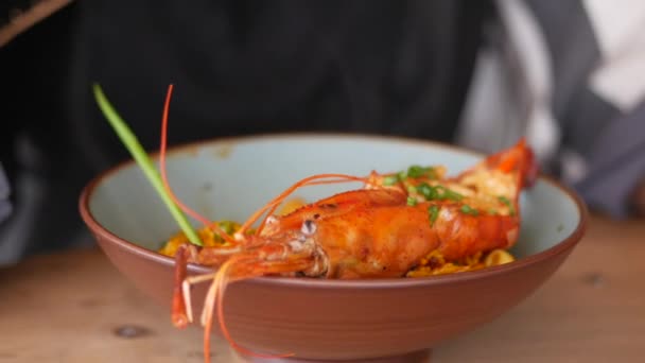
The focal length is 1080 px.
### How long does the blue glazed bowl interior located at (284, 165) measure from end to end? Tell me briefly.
I make the blue glazed bowl interior located at (284, 165) about 22cm.

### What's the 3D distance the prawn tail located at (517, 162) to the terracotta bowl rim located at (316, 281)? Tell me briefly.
Around 16cm, point to point.

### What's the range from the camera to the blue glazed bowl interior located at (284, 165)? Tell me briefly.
The blue glazed bowl interior located at (284, 165) sits about 52cm away.

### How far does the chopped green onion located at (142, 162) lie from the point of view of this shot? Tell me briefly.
I'd estimate 41cm.

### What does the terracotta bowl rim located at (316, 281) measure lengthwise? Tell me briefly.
Roughly 17cm at its longest.

